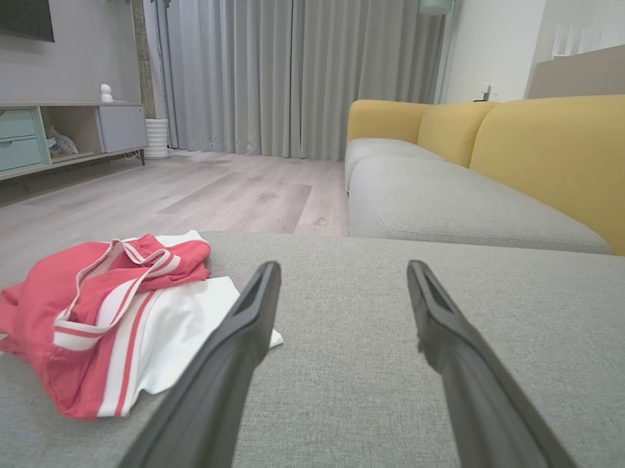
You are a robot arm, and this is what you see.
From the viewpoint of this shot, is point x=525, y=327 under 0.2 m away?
no
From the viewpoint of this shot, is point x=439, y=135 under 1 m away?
no
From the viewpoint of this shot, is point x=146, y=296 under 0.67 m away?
yes
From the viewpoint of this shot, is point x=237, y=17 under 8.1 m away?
yes
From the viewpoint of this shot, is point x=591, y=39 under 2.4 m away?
yes
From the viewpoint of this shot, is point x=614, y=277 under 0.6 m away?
yes
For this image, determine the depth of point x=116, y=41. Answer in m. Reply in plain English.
The estimated depth of point x=116, y=41 from the camera is 2.89 m.
